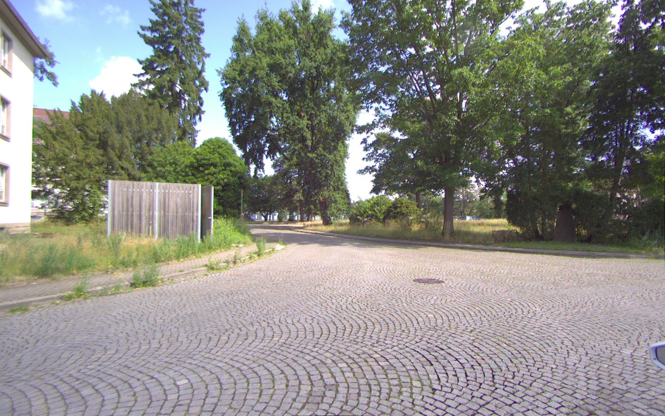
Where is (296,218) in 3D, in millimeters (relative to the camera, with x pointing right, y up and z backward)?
(-8955, -1682, -79131)

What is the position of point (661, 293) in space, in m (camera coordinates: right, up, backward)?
(6.67, -1.62, -6.97)

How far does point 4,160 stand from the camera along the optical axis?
1912 centimetres

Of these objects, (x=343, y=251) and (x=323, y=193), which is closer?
(x=343, y=251)

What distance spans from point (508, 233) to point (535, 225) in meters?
2.09

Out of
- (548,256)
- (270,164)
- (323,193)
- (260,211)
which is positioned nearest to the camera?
(548,256)

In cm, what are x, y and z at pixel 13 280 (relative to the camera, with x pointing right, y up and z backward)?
(-714, -150, -757)

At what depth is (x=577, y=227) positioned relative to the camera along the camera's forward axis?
73.6 ft

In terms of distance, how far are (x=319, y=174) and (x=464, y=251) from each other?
25040mm

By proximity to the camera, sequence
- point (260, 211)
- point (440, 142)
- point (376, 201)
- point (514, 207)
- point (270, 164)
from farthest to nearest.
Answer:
point (260, 211) > point (270, 164) > point (376, 201) > point (514, 207) > point (440, 142)

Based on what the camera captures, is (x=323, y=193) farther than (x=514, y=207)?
Yes

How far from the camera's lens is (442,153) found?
2285 cm

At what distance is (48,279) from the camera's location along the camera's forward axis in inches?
316

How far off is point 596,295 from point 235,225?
57.7 ft

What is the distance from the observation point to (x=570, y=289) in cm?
700

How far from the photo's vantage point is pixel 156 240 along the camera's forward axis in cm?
1123

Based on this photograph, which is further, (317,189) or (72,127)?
(317,189)

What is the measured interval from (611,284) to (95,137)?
32.8 meters

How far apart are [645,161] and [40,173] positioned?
39.5 metres

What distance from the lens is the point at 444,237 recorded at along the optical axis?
70.0 feet

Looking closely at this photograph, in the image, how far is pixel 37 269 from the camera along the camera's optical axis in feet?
26.1

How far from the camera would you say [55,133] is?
2699cm

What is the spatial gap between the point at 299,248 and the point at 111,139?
2062 centimetres
